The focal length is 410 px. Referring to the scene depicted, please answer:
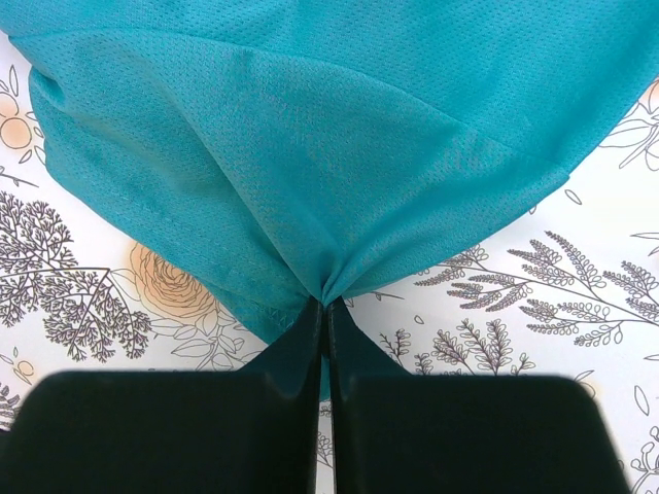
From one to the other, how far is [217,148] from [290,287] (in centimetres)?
5.3

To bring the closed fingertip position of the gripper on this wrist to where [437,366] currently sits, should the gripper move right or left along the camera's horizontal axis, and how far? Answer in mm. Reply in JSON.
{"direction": "right", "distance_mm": 43}

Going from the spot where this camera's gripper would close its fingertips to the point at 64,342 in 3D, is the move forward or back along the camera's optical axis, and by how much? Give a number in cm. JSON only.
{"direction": "forward", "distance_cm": 2.2}

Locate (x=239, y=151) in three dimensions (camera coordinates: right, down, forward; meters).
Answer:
(-0.028, -0.031, 0.126)

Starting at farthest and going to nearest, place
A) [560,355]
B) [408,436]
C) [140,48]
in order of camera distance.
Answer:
[560,355] > [140,48] > [408,436]

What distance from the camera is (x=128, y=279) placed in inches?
6.28

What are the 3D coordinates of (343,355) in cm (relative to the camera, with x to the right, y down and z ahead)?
(0.3, 2.3, 8.9)

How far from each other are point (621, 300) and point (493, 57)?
0.094m

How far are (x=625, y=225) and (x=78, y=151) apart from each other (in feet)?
0.608

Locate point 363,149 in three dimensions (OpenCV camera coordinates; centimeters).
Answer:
(1.1, -3.3, 13.2)

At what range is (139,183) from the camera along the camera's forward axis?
0.139 metres

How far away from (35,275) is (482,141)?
0.178 metres

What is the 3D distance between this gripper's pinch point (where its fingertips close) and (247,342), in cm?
3.8

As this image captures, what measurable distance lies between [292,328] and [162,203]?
0.069m

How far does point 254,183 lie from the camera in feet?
0.421

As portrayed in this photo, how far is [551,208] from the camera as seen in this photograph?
0.135 meters

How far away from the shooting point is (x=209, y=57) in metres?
0.120

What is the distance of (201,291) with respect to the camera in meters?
0.157

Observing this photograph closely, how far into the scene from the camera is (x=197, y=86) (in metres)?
0.120

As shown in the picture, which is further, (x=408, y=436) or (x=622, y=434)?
(x=622, y=434)

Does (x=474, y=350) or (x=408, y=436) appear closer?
(x=408, y=436)

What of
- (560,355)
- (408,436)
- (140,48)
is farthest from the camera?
(560,355)

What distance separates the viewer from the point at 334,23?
124 millimetres

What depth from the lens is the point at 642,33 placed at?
0.383ft

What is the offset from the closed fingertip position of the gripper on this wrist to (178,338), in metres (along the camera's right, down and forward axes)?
(-0.060, 0.016, 0.015)

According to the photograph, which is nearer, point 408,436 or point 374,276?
point 408,436
